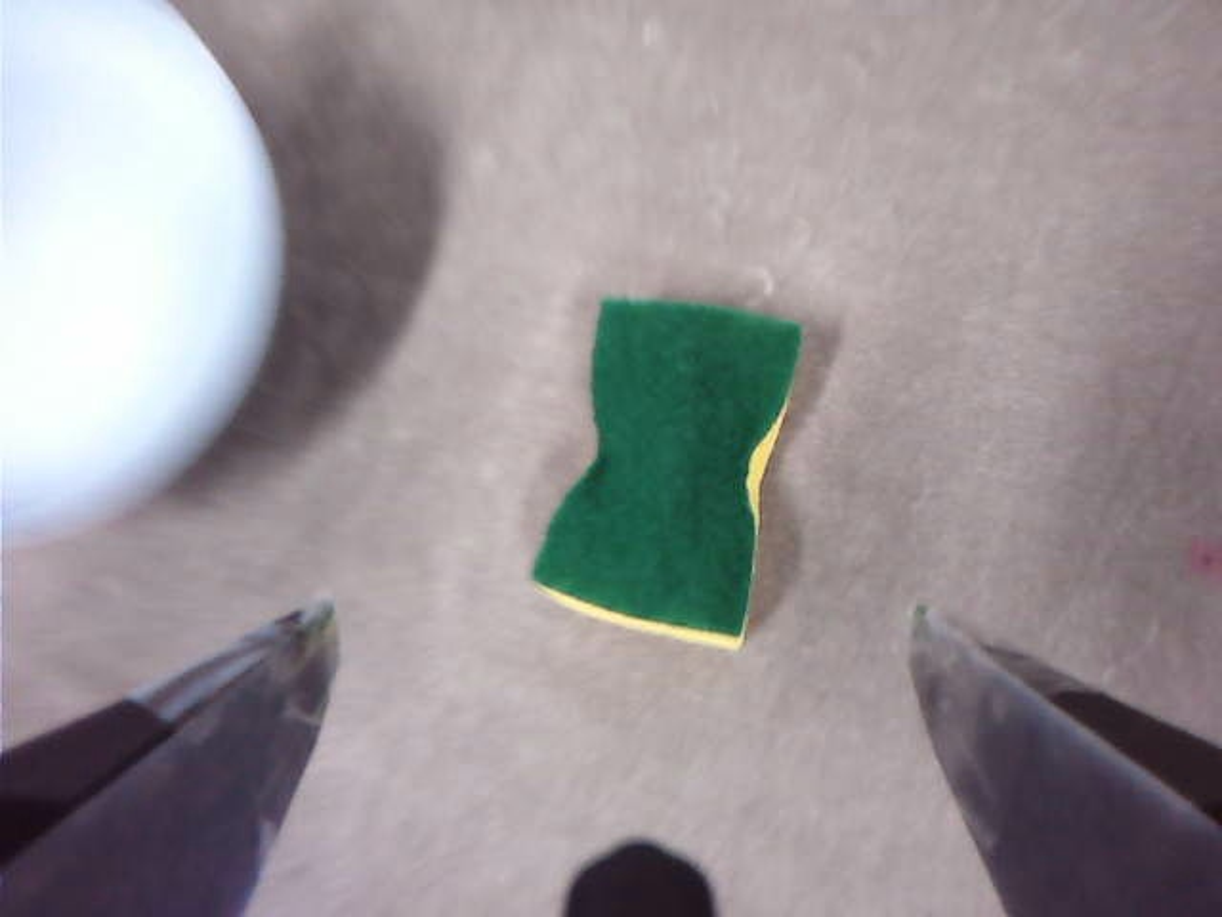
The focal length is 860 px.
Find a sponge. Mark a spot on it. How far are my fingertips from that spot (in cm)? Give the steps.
Where the fingertips would meet: at (625, 622), depth ≈ 13.4 cm
Sponge: at (669, 465), depth ≈ 26.0 cm
Ahead = object depth - fingertip depth = 26.0 - 13.4 = 12.6 cm
Right of the fingertips ≈ 1.3 cm
Down from the fingertips ≈ -2.3 cm
Straight-line distance = √(ahead² + right² + down²) = √(12.6² + 1.3² + (-2.3)²) = 12.9 cm
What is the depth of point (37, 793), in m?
0.07
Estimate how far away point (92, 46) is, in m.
0.30
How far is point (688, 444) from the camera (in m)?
0.26
